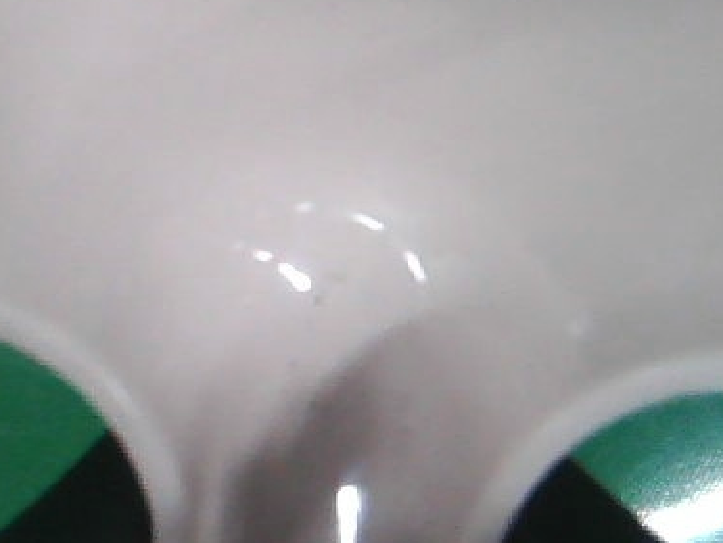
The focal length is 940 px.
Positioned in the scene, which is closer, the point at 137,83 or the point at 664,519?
the point at 137,83

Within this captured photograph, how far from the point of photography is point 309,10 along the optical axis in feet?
0.446

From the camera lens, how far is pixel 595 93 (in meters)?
0.122

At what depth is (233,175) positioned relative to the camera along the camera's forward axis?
0.126 meters

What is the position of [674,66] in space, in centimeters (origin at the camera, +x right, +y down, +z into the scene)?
(4.0, -2.7, 12.3)

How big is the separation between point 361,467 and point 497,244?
0.104 feet

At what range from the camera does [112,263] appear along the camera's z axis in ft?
0.371

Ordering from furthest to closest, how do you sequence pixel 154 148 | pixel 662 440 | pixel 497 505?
pixel 662 440
pixel 154 148
pixel 497 505

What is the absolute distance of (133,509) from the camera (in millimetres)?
80

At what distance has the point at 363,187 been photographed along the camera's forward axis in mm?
134

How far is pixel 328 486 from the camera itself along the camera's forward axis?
10.4 cm

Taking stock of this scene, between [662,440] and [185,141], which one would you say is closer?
[185,141]

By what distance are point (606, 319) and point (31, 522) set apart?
65mm

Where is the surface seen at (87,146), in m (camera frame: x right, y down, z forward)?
(-0.034, -0.015, 0.116)

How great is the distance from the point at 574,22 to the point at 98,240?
0.073m

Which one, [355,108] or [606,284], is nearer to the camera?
[606,284]

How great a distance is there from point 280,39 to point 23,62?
0.039m

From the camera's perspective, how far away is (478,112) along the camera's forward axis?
0.140 m

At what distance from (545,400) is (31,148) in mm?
66

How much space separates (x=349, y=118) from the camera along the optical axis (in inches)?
5.51

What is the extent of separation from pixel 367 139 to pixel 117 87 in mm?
38

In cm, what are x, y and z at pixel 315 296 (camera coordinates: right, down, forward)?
(-0.6, 0.3, 12.3)

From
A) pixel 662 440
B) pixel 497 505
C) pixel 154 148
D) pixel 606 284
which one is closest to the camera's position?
pixel 497 505
